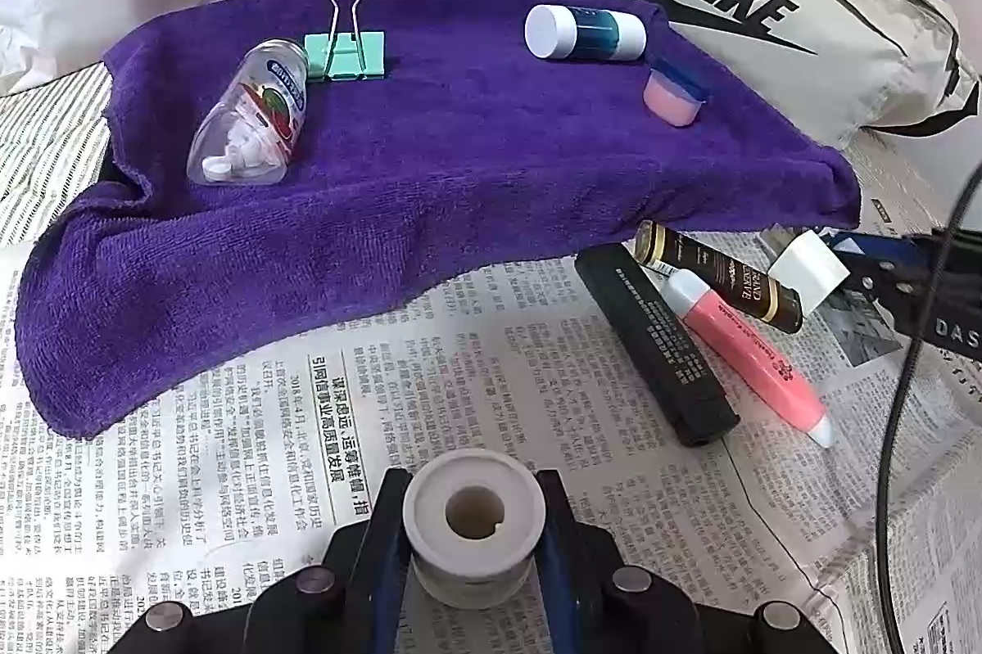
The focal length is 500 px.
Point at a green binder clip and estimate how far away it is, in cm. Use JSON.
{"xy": [353, 56], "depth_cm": 21.2}
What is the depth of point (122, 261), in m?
0.106
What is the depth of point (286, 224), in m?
0.123
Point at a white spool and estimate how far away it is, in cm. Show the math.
Location: (476, 511)
Endpoints: (403, 505), (533, 549)
Size in pixels = √((533 - 403)² + (549 - 505)²) = 137 px
Physical size ≈ 2.7 cm
Depth = focal length · physical size / size in pixels = 500 · 2.7 / 137 = 9.9 cm
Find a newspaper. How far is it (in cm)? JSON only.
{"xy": [225, 484], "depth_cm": 11.7}
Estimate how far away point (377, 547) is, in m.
0.086
